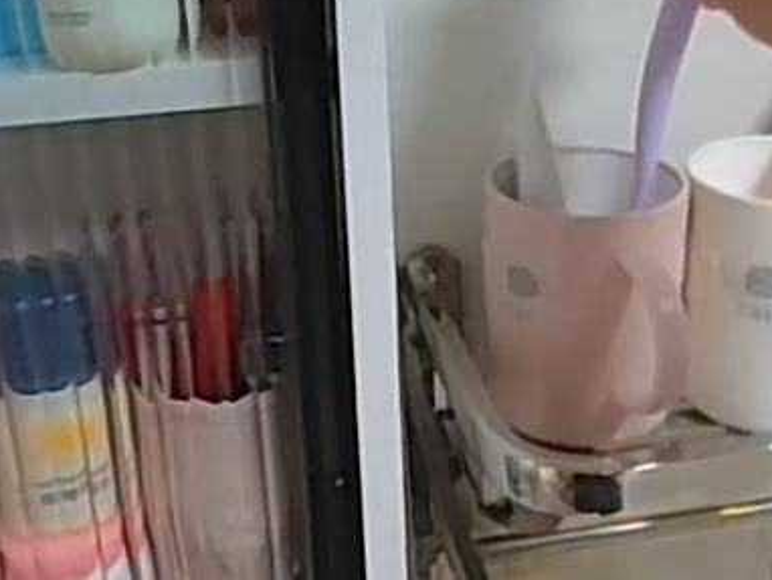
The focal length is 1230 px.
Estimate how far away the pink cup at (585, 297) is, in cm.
48.5
